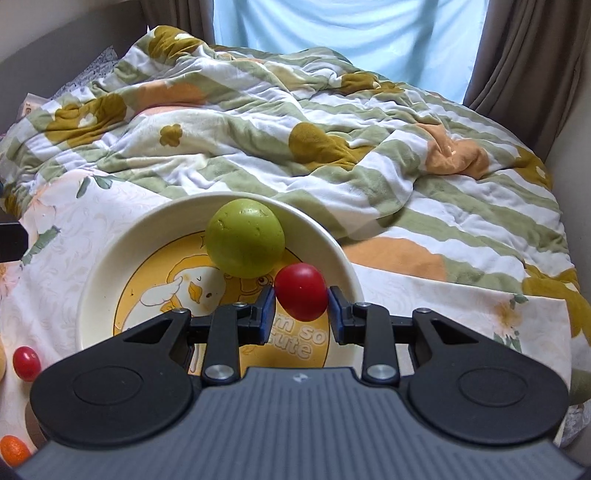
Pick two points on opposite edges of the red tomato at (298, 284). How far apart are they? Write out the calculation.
Physical size: about 3.0 cm
Edge pixels: (291, 264), (312, 321)
Apparent size = sqrt((312 - 291)^2 + (321 - 264)^2) = 61 px
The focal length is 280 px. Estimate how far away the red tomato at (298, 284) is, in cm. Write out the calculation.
Distance from the camera = focal length * physical size / apparent size = 280 * 3.0 / 61 = 13.8 cm
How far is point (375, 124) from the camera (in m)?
0.67
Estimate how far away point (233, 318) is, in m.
0.09
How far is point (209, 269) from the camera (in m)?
0.20
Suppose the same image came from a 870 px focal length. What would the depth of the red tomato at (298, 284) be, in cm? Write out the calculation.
Distance from the camera = focal length * physical size / apparent size = 870 * 3.0 / 61 = 42.8 cm
